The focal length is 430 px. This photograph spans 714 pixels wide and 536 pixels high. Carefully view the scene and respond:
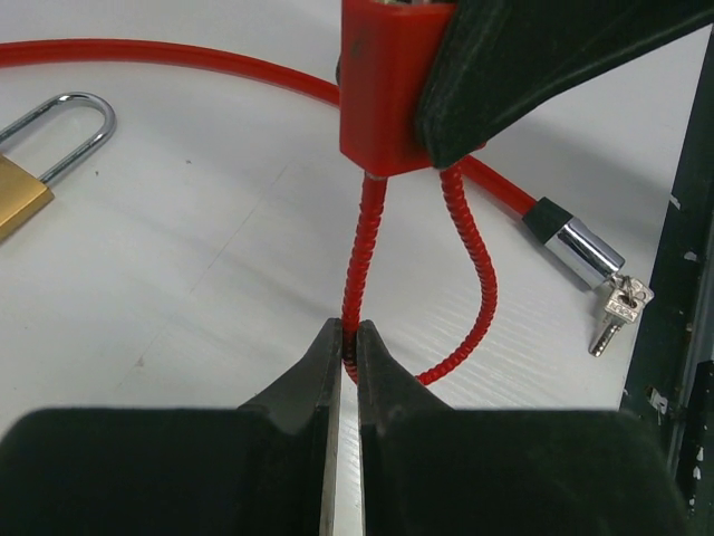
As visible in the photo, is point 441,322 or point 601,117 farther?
point 601,117

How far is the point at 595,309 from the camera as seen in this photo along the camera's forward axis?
259 mm

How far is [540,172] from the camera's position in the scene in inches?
11.75

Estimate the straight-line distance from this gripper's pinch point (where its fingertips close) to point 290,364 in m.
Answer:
0.092

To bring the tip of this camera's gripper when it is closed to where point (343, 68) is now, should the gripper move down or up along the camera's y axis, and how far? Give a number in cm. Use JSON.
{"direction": "up", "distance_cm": 5.7}

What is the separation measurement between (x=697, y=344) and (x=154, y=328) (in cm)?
32.3

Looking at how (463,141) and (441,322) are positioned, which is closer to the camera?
(463,141)

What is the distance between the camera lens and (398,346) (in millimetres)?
239

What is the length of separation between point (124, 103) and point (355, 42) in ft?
0.916

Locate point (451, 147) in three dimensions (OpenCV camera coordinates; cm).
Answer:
(1.7, -2.3, 7.9)

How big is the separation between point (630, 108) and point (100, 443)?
1.325 ft

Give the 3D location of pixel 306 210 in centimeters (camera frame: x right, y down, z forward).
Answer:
(-3.3, -3.9, 26.9)

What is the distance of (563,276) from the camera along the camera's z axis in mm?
266

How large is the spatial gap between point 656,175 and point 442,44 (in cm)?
31.0

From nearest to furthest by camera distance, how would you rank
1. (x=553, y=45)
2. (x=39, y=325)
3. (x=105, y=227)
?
(x=553, y=45), (x=39, y=325), (x=105, y=227)

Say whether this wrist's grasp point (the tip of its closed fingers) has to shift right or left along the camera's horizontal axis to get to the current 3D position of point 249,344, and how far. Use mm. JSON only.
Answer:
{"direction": "left", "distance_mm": 55}

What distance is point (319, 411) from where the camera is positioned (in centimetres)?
7.4

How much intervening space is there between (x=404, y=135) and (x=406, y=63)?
0.013m

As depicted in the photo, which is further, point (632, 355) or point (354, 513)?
point (632, 355)

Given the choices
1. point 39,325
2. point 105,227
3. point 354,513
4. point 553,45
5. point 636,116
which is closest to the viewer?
point 553,45

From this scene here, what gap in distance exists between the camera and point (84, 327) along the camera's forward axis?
0.746ft

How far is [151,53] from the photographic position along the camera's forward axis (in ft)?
0.993

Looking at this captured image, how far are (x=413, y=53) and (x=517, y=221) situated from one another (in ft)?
0.750

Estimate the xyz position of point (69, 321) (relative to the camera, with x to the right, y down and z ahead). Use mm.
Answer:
(-154, 25, 228)

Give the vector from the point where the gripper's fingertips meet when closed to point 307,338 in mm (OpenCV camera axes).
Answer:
(-25, 17, 87)

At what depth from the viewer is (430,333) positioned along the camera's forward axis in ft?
0.799

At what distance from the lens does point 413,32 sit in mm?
69
